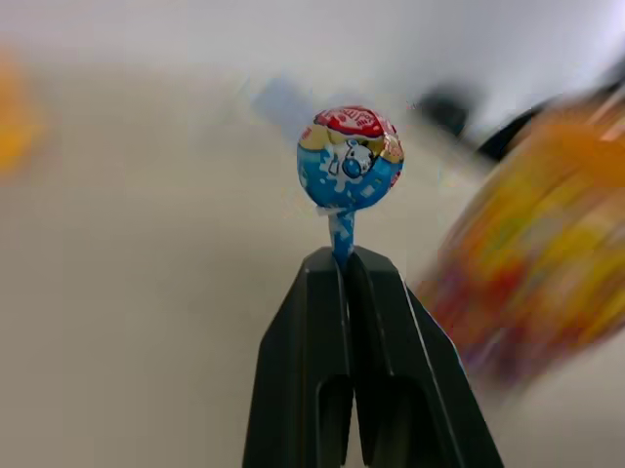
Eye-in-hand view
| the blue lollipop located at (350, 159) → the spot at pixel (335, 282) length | 29 mm |
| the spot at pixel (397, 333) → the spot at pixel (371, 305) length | 8 mm |
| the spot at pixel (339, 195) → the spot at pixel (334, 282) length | 22 mm |
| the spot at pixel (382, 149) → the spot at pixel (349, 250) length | 25 mm |
